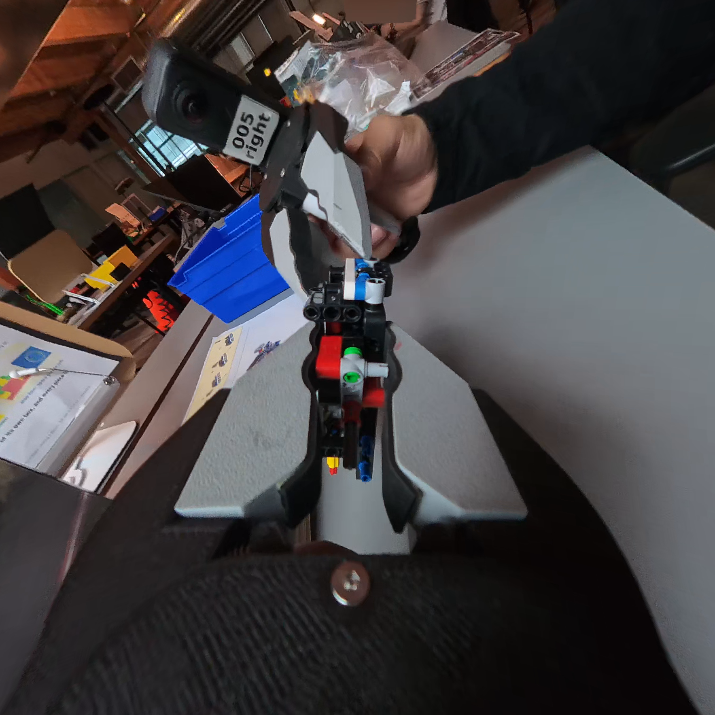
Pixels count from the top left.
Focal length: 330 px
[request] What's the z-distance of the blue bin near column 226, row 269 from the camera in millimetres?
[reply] 457 millimetres
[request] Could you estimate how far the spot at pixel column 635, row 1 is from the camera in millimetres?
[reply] 220 millimetres
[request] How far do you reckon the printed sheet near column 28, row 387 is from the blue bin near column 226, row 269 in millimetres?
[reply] 263 millimetres
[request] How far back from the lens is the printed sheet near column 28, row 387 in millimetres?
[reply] 368 millimetres
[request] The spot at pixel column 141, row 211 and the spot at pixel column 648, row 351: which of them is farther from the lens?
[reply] The spot at pixel column 141, row 211
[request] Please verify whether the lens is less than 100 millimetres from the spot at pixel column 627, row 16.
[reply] No
